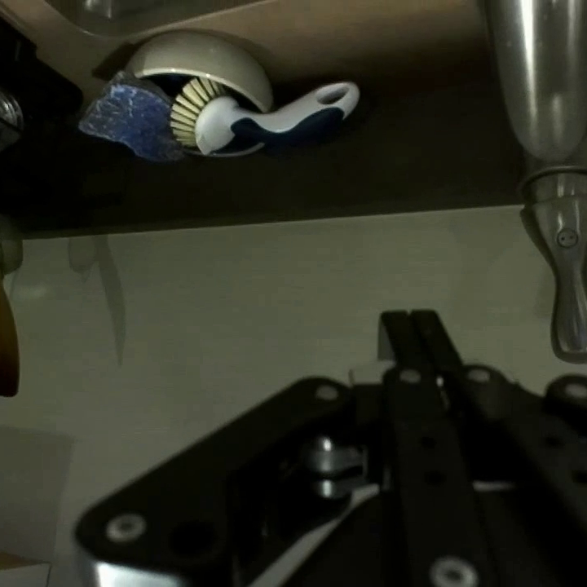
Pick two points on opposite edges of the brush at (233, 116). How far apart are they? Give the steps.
Real size ≈ 14.2 cm
Edge pixels: (169, 115), (342, 120)
Size in pixels = √((342 - 169)² + (120 - 115)²) = 173 px
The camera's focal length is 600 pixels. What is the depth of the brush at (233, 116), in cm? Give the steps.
Depth = focal length × real size / size in pixels = 600 × 14.2 / 173 = 49.2 cm
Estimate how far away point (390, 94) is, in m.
0.518
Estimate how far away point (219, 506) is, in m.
0.091
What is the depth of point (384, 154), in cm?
51.7
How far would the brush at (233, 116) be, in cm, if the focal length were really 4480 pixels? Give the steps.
Depth = focal length × real size / size in pixels = 4480 × 14.2 / 173 = 367.7 cm
